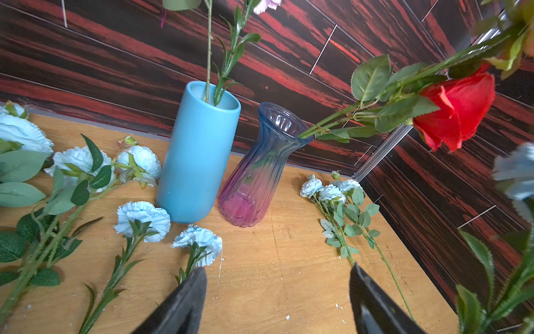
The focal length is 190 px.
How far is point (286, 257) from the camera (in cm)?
38.5
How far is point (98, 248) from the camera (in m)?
0.252
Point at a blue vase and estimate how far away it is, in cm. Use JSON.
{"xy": [197, 157], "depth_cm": 25.5}
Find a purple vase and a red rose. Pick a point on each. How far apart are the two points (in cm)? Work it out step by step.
Purple vase: pixel (247, 193), depth ~ 33.7 cm
Red rose: pixel (462, 98), depth ~ 15.8 cm
Gap across the image ~ 22.8 cm
Depth gap = 33.7 - 15.8 = 17.9 cm
Total distance = sqrt(gap across the image**2 + depth gap**2) = sqrt(22.8**2 + 17.9**2) = 29.0 cm
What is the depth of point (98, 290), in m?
0.225
